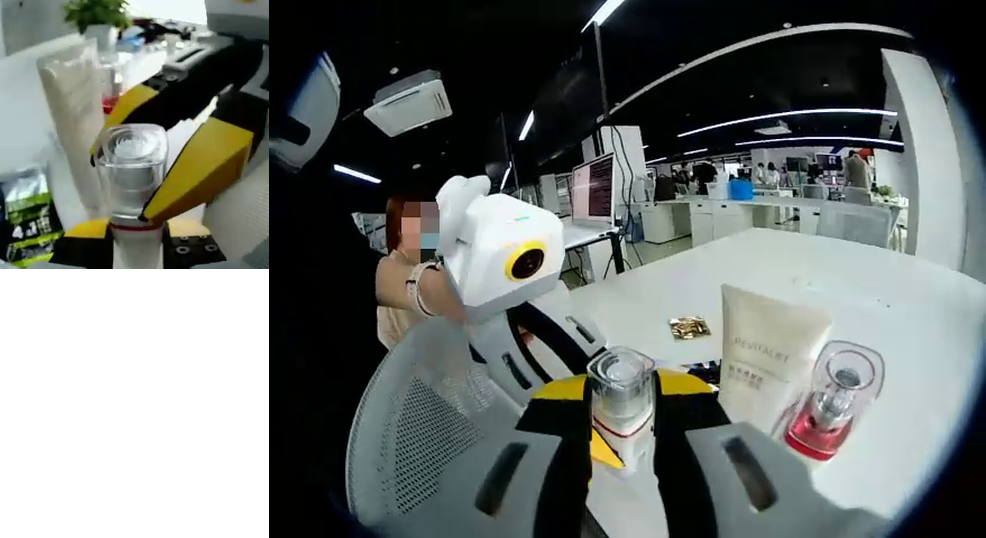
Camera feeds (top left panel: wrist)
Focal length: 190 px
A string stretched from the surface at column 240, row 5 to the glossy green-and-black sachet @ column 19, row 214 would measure 30 centimeters.
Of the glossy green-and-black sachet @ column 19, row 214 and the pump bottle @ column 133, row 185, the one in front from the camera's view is the pump bottle.
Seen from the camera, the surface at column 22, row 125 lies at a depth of 35 centimeters.
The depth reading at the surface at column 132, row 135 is 8 centimeters.
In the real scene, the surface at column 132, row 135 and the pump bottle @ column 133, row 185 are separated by 2 centimeters, point to point.
